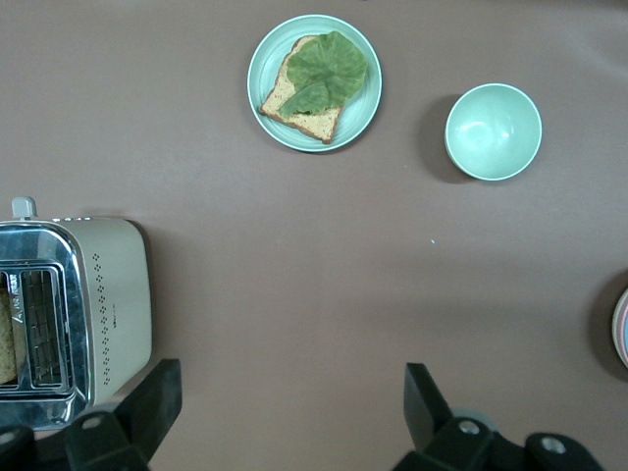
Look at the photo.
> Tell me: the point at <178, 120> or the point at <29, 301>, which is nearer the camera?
the point at <29, 301>
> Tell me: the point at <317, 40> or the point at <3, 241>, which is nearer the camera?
the point at <3, 241>
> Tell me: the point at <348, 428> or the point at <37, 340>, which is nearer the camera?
the point at <37, 340>
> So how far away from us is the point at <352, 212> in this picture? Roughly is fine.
60 cm
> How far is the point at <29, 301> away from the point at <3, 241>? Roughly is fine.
7 cm
